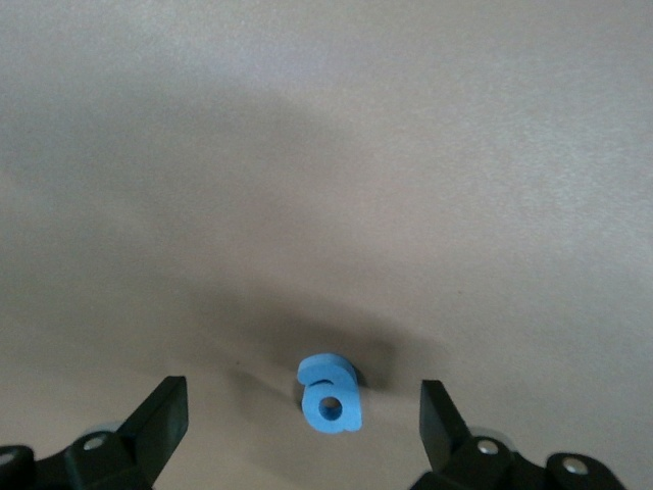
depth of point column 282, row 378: 16.8 centimetres
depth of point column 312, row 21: 13.2 centimetres
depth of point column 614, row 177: 13.9 centimetres
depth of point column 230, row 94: 14.0 centimetres
